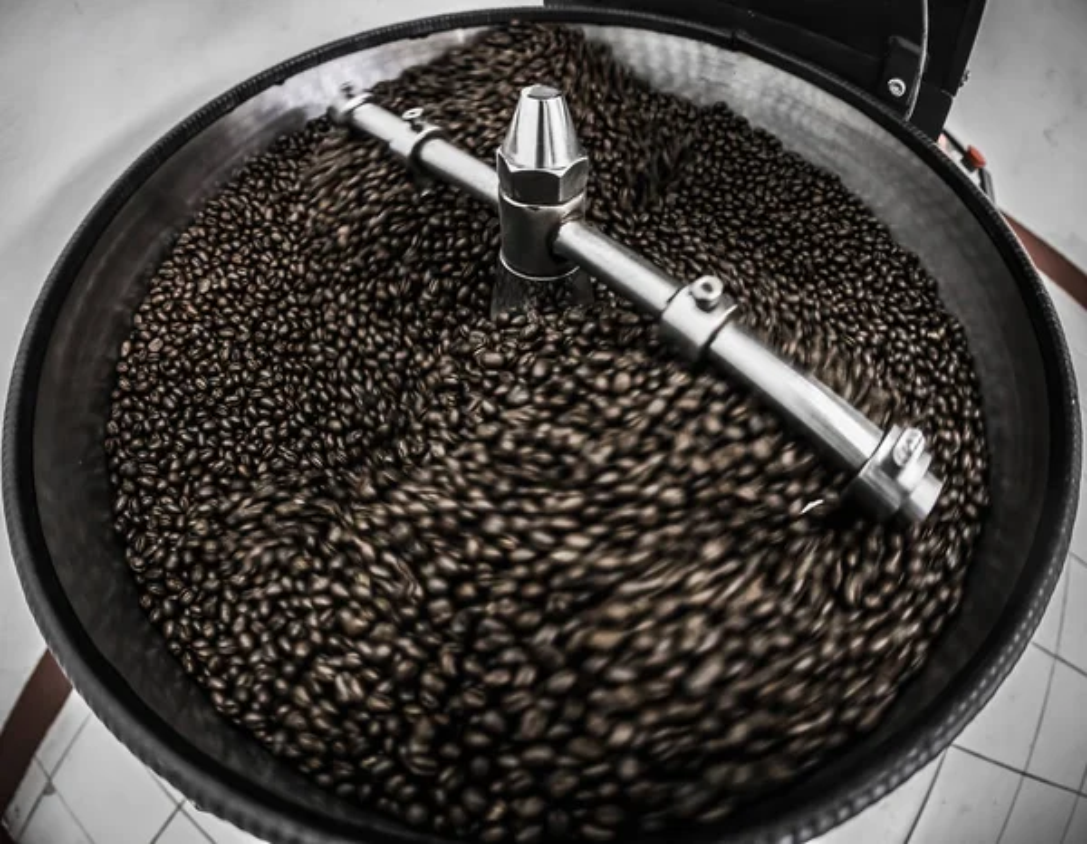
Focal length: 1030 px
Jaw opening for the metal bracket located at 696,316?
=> 2.8 cm.
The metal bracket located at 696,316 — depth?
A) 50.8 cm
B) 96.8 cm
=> A
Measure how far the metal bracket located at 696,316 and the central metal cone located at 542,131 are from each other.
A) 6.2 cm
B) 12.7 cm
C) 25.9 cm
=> B
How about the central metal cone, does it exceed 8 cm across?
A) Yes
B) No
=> B
